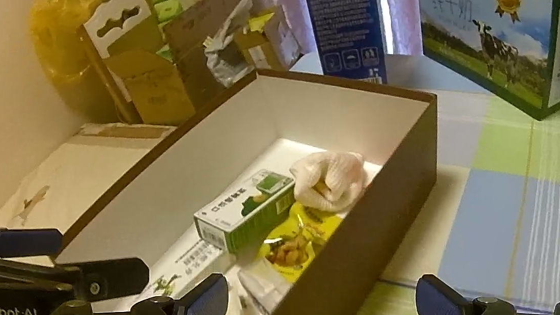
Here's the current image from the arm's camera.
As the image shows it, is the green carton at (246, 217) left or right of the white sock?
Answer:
Left.
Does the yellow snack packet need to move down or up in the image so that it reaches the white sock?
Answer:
Up.
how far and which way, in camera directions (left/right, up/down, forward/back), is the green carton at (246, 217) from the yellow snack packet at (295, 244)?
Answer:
4.7 centimetres to the left; 2.6 centimetres up; 0.1 centimetres back.
